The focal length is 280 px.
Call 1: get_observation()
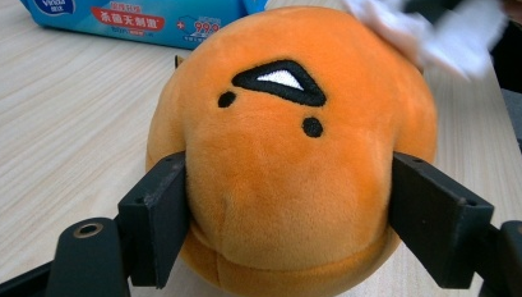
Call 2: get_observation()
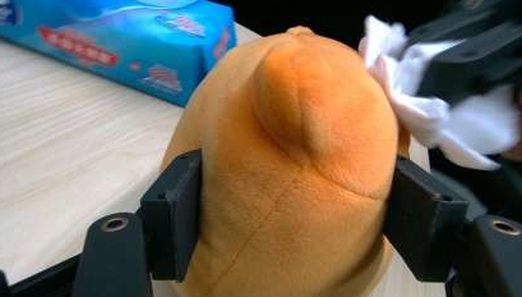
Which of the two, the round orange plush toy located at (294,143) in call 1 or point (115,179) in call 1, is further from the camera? point (115,179) in call 1
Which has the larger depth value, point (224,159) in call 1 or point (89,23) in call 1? point (89,23) in call 1
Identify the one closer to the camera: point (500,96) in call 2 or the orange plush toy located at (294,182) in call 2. the orange plush toy located at (294,182) in call 2
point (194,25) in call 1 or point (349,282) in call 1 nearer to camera point (349,282) in call 1
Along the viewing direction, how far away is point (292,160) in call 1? approx. 7.3 cm
